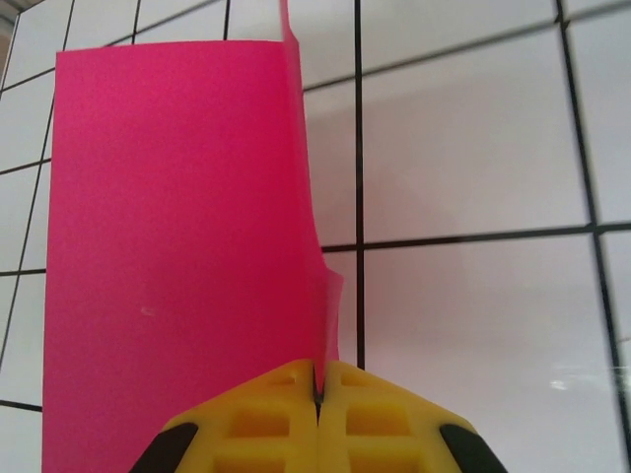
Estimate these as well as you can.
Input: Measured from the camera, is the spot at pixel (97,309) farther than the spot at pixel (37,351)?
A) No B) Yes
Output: A
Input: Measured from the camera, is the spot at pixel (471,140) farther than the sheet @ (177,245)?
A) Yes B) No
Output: A
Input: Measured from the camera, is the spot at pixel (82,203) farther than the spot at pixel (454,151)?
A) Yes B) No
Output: B
